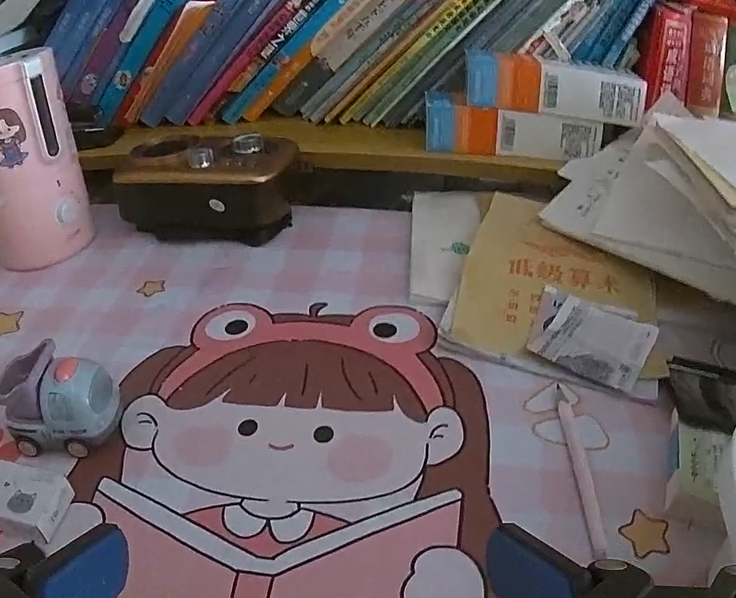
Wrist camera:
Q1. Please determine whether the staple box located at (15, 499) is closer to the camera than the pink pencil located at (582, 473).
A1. yes

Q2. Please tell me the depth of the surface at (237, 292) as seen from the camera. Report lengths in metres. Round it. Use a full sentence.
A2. Looking through the camera, the surface at (237, 292) is about 0.38 m away.

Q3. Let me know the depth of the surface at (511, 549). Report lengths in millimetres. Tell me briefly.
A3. The surface at (511, 549) sits 114 mm from the camera.

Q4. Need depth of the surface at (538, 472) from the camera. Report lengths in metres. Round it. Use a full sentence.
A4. From the lens, the surface at (538, 472) is about 0.26 m away.

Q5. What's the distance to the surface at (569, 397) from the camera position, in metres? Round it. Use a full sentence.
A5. The distance between the lens and the surface at (569, 397) is 0.30 m.

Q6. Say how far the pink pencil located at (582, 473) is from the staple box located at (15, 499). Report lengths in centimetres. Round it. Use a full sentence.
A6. Measured point to point, the pink pencil located at (582, 473) and the staple box located at (15, 499) are 26 cm apart.

